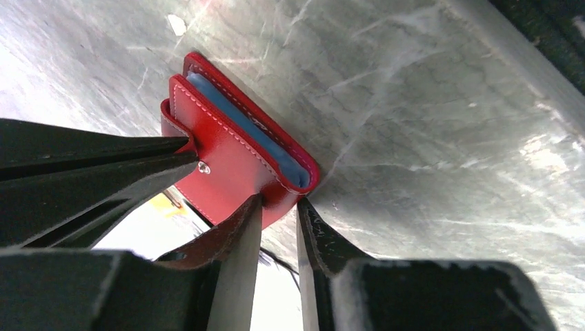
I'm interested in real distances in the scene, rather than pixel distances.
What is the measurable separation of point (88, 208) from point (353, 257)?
0.325 feet

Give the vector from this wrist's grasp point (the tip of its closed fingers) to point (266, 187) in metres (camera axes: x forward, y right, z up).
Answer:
(-0.013, -0.005, 0.008)

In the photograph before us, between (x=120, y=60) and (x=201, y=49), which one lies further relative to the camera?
(x=120, y=60)

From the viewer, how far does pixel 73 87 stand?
267 millimetres

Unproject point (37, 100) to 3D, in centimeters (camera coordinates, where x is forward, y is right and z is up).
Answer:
(40.4, -34.9, 9.2)

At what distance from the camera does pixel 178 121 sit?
14.5 centimetres

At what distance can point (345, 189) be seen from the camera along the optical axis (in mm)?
127

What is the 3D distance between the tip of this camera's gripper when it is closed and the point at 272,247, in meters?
0.09

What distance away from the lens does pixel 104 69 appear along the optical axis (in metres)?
0.20

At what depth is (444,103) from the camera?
0.08 meters

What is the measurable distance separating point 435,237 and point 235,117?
9.3 centimetres

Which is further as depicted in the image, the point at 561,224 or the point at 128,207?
the point at 128,207

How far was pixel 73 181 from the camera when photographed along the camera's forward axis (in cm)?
11.0

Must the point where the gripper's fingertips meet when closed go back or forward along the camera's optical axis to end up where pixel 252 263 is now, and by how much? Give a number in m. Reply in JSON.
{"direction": "back", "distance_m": 0.023}

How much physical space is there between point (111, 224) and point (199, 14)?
0.347ft

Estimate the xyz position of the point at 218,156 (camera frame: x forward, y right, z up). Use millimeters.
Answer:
(144, -35, 5)

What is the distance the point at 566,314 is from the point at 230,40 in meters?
0.15

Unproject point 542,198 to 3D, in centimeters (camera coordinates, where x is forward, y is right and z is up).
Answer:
(7.9, 6.7, -0.8)

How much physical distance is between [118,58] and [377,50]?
0.16m

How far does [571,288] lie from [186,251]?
117mm

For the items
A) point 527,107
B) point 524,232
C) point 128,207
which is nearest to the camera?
point 527,107

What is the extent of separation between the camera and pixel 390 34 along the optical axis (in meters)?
0.07

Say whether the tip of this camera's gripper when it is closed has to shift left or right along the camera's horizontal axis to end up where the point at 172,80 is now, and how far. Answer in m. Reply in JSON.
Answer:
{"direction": "left", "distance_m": 0.045}

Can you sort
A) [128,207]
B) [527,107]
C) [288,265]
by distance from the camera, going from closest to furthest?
[527,107] < [128,207] < [288,265]

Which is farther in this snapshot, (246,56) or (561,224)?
(246,56)

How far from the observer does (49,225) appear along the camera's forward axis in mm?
100

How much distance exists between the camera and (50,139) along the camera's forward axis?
0.11 metres
